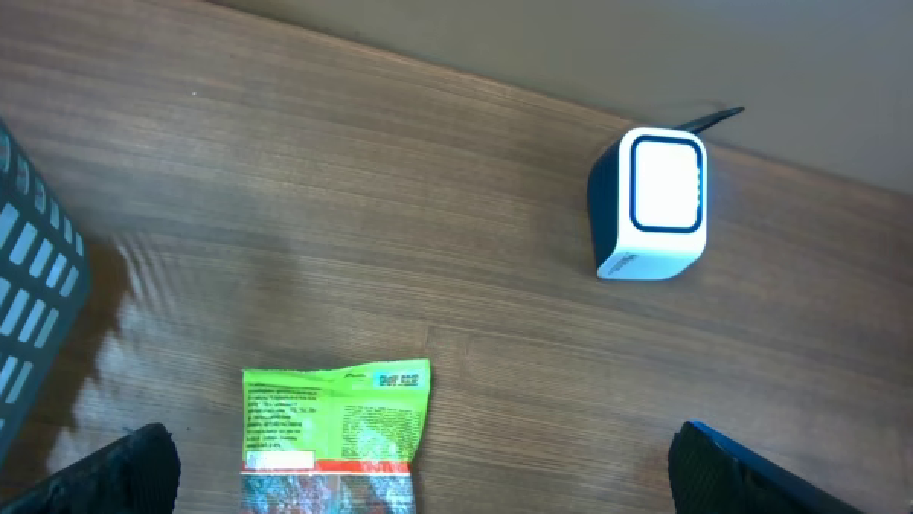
**If you covered the right half of this photo with your hand, would most of the white barcode scanner still be visible?
A) no
B) yes**
A

**As the camera sees it, are both 'the gripper isn't right of the white barcode scanner' and 'the white barcode scanner isn't left of the gripper' true?
A) yes
B) no**
A

